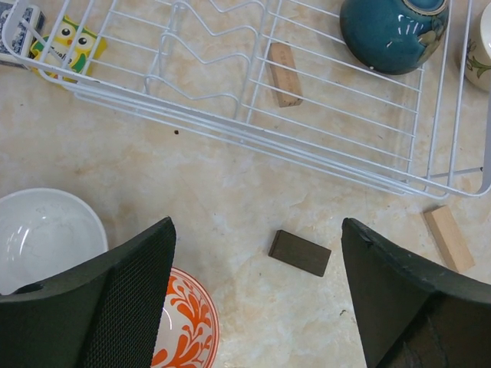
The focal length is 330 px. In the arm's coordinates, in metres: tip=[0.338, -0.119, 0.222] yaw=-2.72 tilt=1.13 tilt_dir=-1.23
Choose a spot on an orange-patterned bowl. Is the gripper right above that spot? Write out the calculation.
Orange-patterned bowl: pixel (189, 330)
Spot straight below the gripper: (226, 250)
Offset right in the picture ≈ -0.033 m
Offset up in the picture ≈ -0.074 m
Picture right, in the arm's axes = (cos(yaw), sin(yaw)) = (cos(-2.72), sin(-2.72)) = (-0.912, -0.409)
Picture up, in the arm's axes = (-sin(yaw), cos(yaw)) = (0.409, -0.912)
Move = offset right × picture right + offset up × picture up = -0.033 × (-0.912, -0.409) + (-0.074) × (0.409, -0.912) = (0.000, 0.081) m
New position = tip + move = (0.338, -0.119) + (0.000, 0.081) = (0.338, -0.038) m
Length of the move = √(0.000² + 0.081²) = 0.081 m
Lined up (within 0.02 m)? 0.081 ≥ 0.02, so no
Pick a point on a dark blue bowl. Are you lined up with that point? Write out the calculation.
Dark blue bowl: pixel (392, 28)
Spot straight below the gripper: (226, 250)
Offset right in the picture ≈ 0.158 m
Offset up in the picture ≈ 0.221 m
Picture right, in the arm's axes = (cos(yaw), sin(yaw)) = (cos(-2.72), sin(-2.72)) = (-0.912, -0.409)
Picture up, in the arm's axes = (-sin(yaw), cos(yaw)) = (0.409, -0.912)
Move = offset right × picture right + offset up × picture up = 0.158 × (-0.912, -0.409) + 0.221 × (0.409, -0.912) = (-0.054, -0.266) m
New position = tip + move = (0.338, -0.119) + (-0.054, -0.266) = (0.284, -0.385) m
Length of the move = √((-0.054)² + (-0.266)²) = 0.271 m
Lined up (within 0.02 m)? 0.271 ≥ 0.02, so no
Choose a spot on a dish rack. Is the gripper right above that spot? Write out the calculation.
Dish rack: pixel (179, 73)
Spot straight below the gripper: (226, 250)
Offset right in the picture ≈ -0.058 m
Offset up in the picture ≈ 0.195 m
Picture right, in the arm's axes = (cos(yaw), sin(yaw)) = (cos(-2.72), sin(-2.72)) = (-0.912, -0.409)
Picture up, in the arm's axes = (-sin(yaw), cos(yaw)) = (0.409, -0.912)
Move = offset right × picture right + offset up × picture up = -0.058 × (-0.912, -0.409) + 0.195 × (0.409, -0.912) = (0.133, -0.154) m
New position = tip + move = (0.338, -0.119) + (0.133, -0.154) = (0.471, -0.273) m
Length of the move = √(0.133² + (-0.154)²) = 0.203 m
Lined up (within 0.02 m)? 0.203 ≥ 0.02, so no
